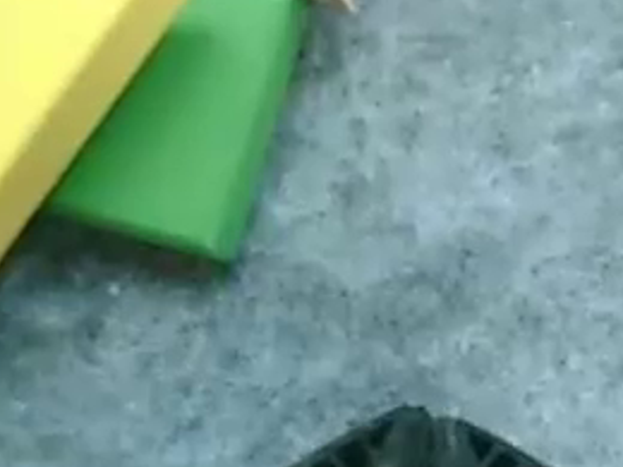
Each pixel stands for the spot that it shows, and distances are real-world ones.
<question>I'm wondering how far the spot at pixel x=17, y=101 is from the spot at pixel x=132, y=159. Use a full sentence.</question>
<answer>The segment joining the spot at pixel x=132, y=159 and the spot at pixel x=17, y=101 has a length of 0.015 m.</answer>
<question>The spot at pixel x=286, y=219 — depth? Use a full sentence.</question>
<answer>The camera is separated from the spot at pixel x=286, y=219 by 0.142 m.</answer>
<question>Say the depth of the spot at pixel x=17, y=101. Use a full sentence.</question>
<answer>The spot at pixel x=17, y=101 appears at a camera distance of 0.130 m.</answer>
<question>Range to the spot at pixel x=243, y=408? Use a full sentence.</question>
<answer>The spot at pixel x=243, y=408 lies at roughly 0.139 m from the camera.</answer>
